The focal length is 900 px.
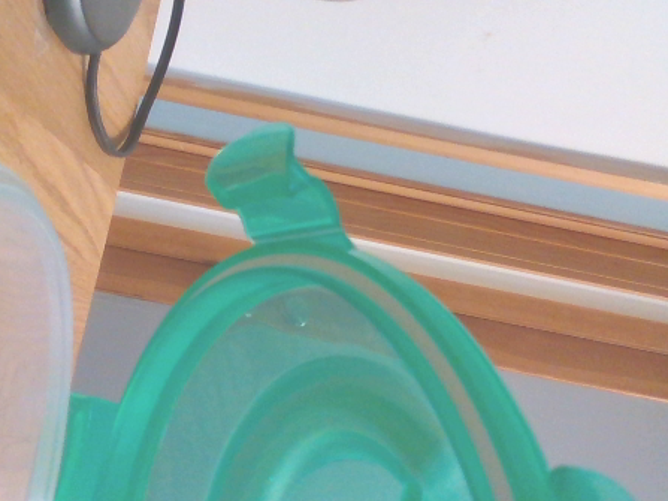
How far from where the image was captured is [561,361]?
2.862 meters

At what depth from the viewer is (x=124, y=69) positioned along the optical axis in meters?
0.549

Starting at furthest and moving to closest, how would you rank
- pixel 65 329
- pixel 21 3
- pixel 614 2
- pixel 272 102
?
pixel 272 102 → pixel 614 2 → pixel 21 3 → pixel 65 329

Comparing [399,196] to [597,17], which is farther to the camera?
[399,196]

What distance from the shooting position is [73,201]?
510 mm

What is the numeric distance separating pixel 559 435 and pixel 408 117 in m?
2.030

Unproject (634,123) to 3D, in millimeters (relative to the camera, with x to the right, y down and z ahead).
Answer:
(313, -133, 948)

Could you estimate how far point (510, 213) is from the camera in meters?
2.311

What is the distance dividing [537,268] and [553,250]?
69 millimetres

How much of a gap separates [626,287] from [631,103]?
166.8 centimetres

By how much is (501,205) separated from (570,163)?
1219 mm

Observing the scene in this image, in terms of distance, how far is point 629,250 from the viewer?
8.169 ft

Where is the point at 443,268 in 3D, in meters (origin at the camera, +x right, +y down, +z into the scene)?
(0.301, 0.049, 2.502)

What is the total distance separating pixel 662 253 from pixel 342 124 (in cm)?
174.0

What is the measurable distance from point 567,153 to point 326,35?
355mm

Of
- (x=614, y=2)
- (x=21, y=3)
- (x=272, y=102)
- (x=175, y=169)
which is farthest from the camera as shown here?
(x=175, y=169)

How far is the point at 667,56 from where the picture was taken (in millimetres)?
803

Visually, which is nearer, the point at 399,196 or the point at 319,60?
the point at 319,60

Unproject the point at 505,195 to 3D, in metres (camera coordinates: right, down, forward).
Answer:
(0.428, -0.138, 2.259)

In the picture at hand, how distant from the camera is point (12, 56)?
0.376 meters

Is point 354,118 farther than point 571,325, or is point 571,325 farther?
point 571,325

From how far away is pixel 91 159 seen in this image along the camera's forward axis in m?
0.523

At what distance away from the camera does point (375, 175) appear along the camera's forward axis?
2214mm
